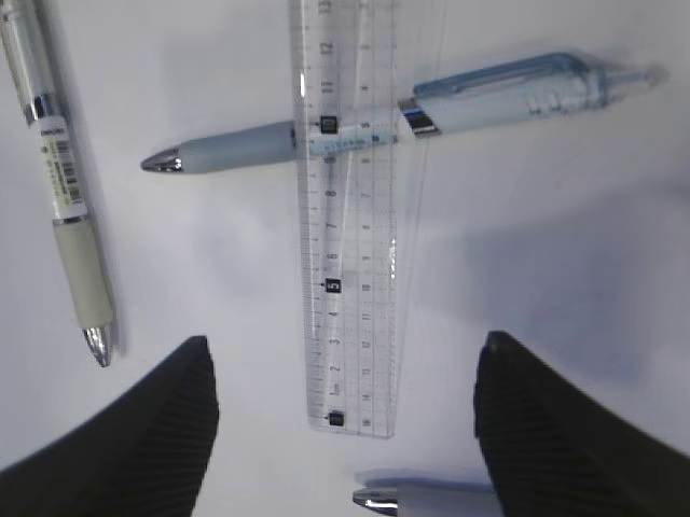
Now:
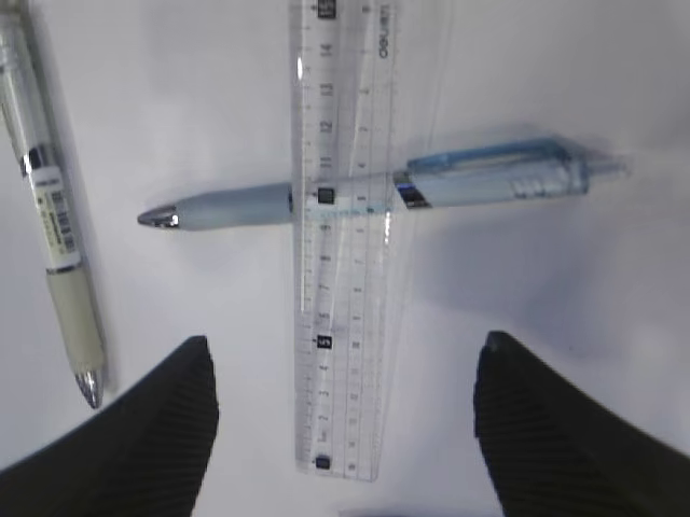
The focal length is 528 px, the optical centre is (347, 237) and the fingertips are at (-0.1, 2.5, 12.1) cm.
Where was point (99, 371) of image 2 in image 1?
[108, 328]
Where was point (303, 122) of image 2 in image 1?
[303, 44]
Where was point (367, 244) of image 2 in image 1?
[373, 176]
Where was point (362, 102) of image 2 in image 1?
[363, 19]
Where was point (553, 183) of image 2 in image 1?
[570, 97]
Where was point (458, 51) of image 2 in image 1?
out of view
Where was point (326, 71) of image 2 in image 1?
out of view
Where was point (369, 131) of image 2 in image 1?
[371, 51]
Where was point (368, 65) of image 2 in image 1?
out of view
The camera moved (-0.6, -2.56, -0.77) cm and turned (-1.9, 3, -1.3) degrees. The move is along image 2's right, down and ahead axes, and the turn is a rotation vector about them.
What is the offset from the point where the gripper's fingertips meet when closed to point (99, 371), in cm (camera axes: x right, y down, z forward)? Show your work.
In image 1: (108, 328)
Lens distortion: small
Without the rotation = (108, 328) rotated by (1.9, -3, 1.3) degrees = (73, 306)
Shift in y = 306 - 371 = -65 px
Pixels from centre = 306 - 237 = 69 px
Depth = (focal length * move down - pixels from centre * move ahead) / shift = (528 * (-2.56) - 69 * (-0.77)) / (-65) = (-1351.68 - (-53.13)) / (-65) = -1298.55 / (-65) = 20.0 cm
Right of the camera = (x - centre x) * depth / focal length = (99 - 347) * 20.0 / 528 = -9.4 cm
Down from the camera = (y - centre y) * depth / focal length = (371 - 237) * 20.0 / 528 = 5.1 cm
Offset = (right, down, depth) - fingertips = (-9.4, 5.1, 20.0) - (-0.1, 2.5, 12.1) = (-9.3, 2.6, 7.9) cm
Between the fingers? no
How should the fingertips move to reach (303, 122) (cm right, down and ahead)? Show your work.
In image 1: (303, 44)
Lens distortion: small
Without the rotation = (303, 44) rotated by (1.9, -3, 1.3) degrees = (279, 21)
Shift in y = 21 - 122 = -101 px
Pixels from centre = 21 - 237 = -216 px
Depth = (focal length * move down - pixels from centre * move ahead) / shift = (528 * (-2.56) - (-216) * (-0.77)) / (-101) = (-1351.68 - 166.32) / (-101) = -1518 / (-101) = 15.0 cm
Right of the camera = (x - centre x) * depth / focal length = (303 - 347) * 15.0 / 528 = -1.2 cm
Down from the camera = (y - centre y) * depth / focal length = (122 - 237) * 15.0 / 528 = -3.3 cm
Offset = (right, down, depth) - fingertips = (-1.2, -3.3, 15.0) - (-0.1, 2.5, 12.1) = (-1.1, -5.8, 2.9) cm
Between the fingers? no
